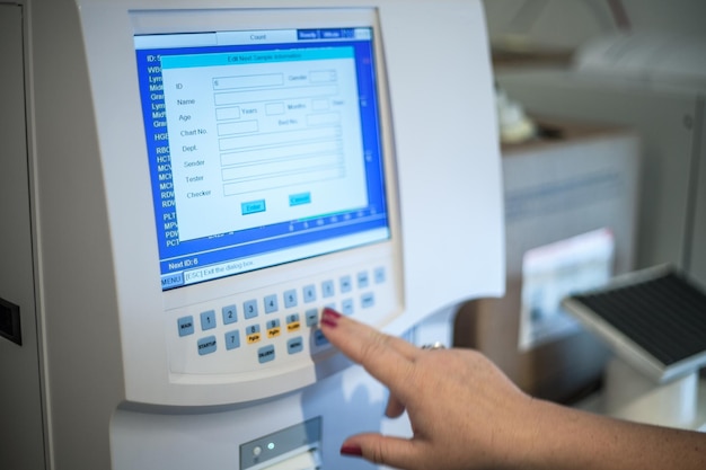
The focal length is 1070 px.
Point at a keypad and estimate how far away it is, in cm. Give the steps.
Pixel: (275, 318)
Endpoints: (176, 347), (388, 286)
Span in the image = sqrt((388 - 176)**2 + (347 - 286)**2) = 221 px
Actual span ~ 14.8 cm
Distance = focal length * actual span / span in the image = 1070 * 14.8 / 221 = 71.7 cm
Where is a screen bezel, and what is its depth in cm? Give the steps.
Pixel: (385, 132)
Endpoints: (263, 10), (324, 269)
Span in the image = sqrt((324 - 263)**2 + (269 - 10)**2) = 266 px
Actual span ~ 17.9 cm
Distance = focal length * actual span / span in the image = 1070 * 17.9 / 266 = 72.0 cm
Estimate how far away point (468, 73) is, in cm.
81.1
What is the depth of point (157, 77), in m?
0.67
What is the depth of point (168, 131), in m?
0.67
